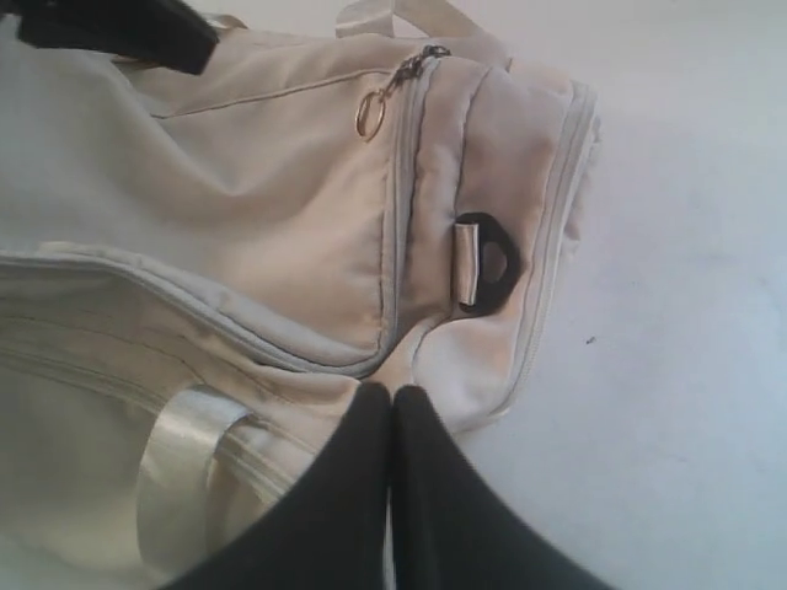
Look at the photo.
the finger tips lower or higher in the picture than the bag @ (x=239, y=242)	lower
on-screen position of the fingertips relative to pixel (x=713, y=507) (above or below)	above
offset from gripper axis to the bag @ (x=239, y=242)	80 millimetres to the left, then 30 millimetres down
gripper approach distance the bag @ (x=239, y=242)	211 millimetres
